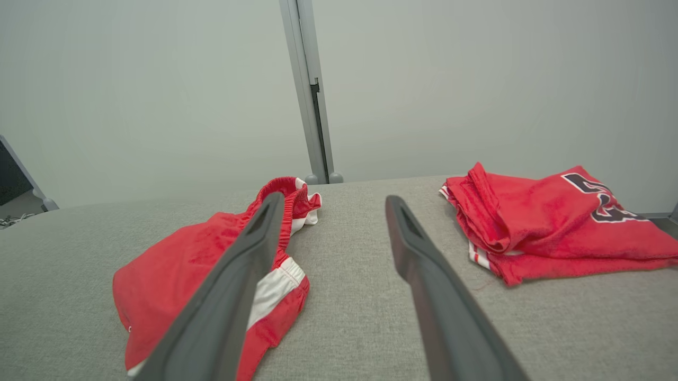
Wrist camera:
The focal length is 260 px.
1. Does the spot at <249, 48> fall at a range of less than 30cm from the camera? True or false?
false
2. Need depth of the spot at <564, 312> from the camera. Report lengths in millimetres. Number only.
203
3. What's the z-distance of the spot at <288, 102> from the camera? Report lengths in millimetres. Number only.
660
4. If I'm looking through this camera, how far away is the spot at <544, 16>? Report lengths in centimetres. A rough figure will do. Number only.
52
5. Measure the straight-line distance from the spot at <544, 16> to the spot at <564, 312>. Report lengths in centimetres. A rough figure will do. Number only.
61
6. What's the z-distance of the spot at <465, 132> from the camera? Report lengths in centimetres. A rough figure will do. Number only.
66
